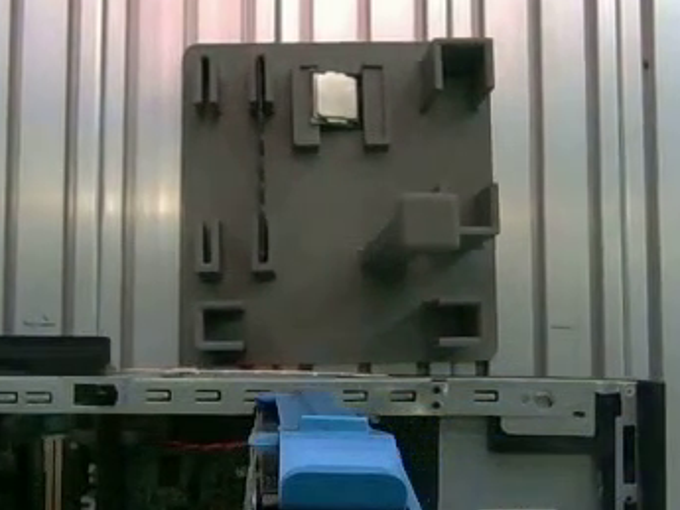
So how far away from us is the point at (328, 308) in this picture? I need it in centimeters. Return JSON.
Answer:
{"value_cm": 52.2}
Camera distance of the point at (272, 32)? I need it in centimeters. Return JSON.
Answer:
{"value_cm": 55.3}
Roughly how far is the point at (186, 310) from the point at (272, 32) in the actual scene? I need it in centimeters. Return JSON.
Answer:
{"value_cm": 20.2}
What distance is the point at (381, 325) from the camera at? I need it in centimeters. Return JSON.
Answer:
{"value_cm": 52.5}
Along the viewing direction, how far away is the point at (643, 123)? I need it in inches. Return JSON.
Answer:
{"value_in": 22.7}
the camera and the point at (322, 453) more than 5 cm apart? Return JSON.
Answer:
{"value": true}
